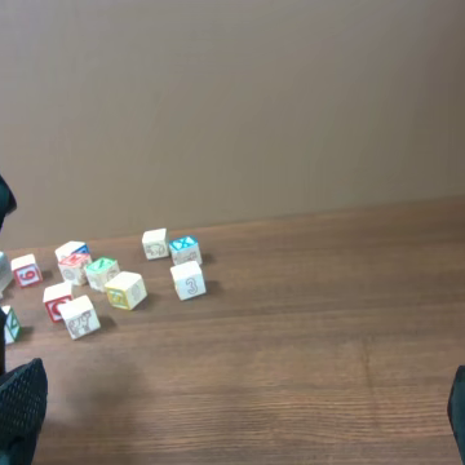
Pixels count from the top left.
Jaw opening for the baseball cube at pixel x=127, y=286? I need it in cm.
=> It measures about 4 cm.
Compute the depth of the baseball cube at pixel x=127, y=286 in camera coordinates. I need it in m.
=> Approximately 0.46 m.
